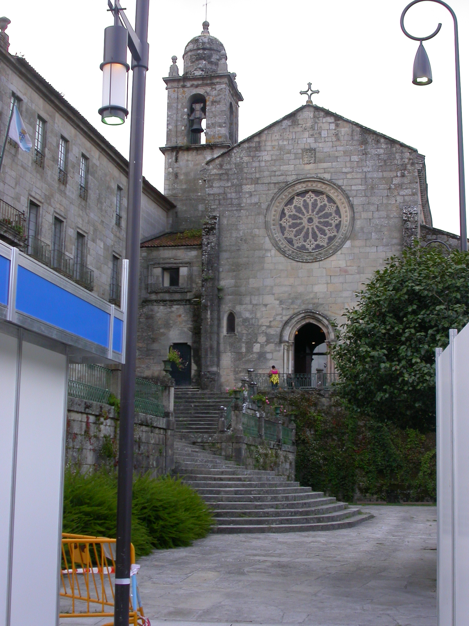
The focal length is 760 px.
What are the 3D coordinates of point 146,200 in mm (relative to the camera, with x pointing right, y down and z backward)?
(-4117, -5235, -35344)

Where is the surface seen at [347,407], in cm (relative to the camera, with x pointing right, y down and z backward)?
(225, 189, -1506)

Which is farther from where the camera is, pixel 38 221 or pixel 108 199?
pixel 108 199

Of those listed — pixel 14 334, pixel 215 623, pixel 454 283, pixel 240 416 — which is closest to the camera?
pixel 14 334

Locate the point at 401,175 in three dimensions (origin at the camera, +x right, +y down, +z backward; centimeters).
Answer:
(697, -572, -3152)

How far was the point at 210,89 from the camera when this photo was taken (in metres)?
37.8

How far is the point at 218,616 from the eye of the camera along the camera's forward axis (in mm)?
8164

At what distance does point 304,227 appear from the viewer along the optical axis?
32531mm

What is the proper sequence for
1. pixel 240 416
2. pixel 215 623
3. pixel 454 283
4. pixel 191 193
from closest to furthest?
1. pixel 215 623
2. pixel 454 283
3. pixel 240 416
4. pixel 191 193

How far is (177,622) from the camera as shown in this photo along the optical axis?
787 centimetres

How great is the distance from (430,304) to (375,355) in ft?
3.68

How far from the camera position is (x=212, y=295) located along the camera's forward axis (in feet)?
106

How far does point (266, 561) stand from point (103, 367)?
263 inches

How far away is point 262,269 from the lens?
106 feet

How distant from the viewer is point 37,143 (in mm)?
25750

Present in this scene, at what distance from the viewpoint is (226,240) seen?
32.8 metres

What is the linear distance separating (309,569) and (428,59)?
29.2ft

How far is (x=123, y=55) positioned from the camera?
6.42m

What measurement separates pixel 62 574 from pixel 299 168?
980 inches

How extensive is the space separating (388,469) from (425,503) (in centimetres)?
180

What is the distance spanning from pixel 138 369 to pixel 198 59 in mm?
16957

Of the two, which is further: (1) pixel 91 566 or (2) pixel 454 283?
(2) pixel 454 283

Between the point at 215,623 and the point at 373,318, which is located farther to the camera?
the point at 373,318
